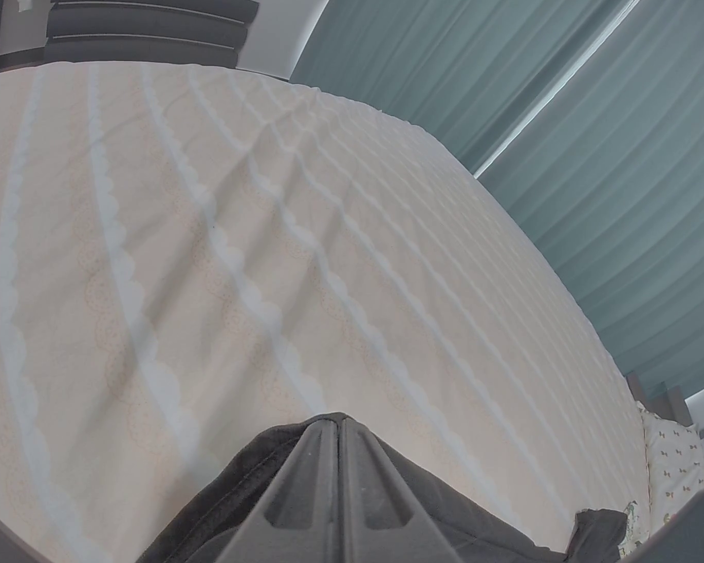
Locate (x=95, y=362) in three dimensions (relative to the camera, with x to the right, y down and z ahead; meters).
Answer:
(-0.133, 0.042, 0.099)

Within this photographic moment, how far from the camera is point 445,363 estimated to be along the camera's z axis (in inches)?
9.62

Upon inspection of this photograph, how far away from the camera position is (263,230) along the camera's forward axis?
216 mm

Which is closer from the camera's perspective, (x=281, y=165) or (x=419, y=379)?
(x=419, y=379)

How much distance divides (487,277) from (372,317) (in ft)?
0.99

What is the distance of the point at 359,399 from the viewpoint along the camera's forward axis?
0.573 feet

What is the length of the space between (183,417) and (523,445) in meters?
0.33

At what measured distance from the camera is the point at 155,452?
0.10m

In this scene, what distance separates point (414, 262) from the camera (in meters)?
0.32

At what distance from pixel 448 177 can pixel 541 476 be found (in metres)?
0.72

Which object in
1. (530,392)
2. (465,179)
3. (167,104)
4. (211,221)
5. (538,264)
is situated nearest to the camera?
(211,221)

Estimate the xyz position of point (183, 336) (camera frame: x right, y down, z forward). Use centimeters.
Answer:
(-9.7, 3.2, 13.5)

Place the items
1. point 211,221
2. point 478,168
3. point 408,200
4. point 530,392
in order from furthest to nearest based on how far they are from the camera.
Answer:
point 478,168 → point 408,200 → point 530,392 → point 211,221

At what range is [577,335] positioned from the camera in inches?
25.19

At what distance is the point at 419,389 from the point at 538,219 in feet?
4.55

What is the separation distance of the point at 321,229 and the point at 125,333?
0.19 meters

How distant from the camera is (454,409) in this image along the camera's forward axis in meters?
0.22

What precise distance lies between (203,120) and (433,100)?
1.44m

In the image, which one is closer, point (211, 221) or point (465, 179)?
point (211, 221)

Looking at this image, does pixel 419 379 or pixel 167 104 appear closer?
pixel 419 379

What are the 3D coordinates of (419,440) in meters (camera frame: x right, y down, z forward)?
(0.051, 0.119, 0.179)

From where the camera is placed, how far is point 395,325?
0.24m

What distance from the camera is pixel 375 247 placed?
29.2 cm
